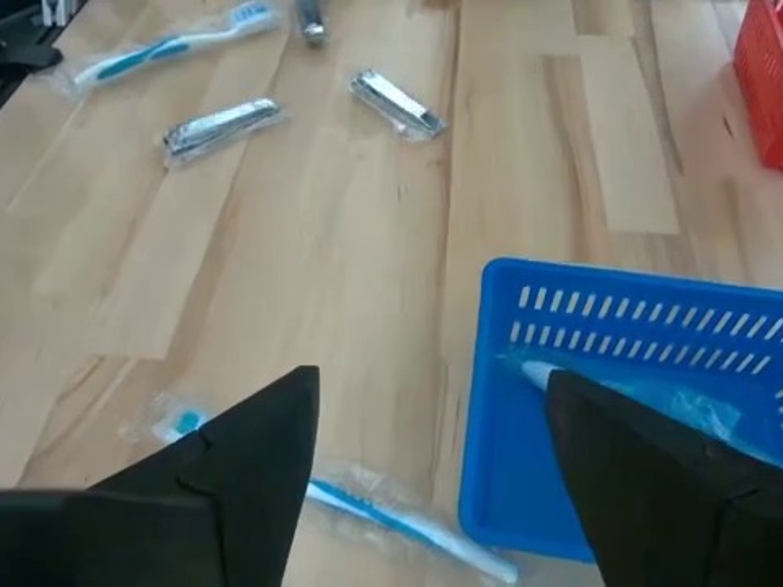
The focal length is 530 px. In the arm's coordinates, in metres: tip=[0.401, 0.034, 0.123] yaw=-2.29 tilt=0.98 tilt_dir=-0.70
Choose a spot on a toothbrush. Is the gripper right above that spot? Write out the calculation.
Toothbrush: at (410, 524)
Spot straight below the gripper: (431, 525)
Error right in the image ≈ -0.008 m
Error up in the image ≈ 0.001 m
Image right, in the arm's axes = (cos(yaw), sin(yaw)) = (cos(-2.29), sin(-2.29)) = (-0.659, -0.752)
Image up, in the arm's axes = (-sin(yaw), cos(yaw)) = (0.752, -0.659)
Move = error right · image right + error up · image up = -0.008 · (-0.659, -0.752) + 0.001 · (0.752, -0.659) = (0.006, 0.005) m
Goal = tip + move = (0.401, 0.034) + (0.006, 0.005) = (0.407, 0.039) m
Distance to move = √(0.006² + 0.005²) = 0.008 m
Lined up (within 0.02 m)? 0.008 < 0.02, so yes
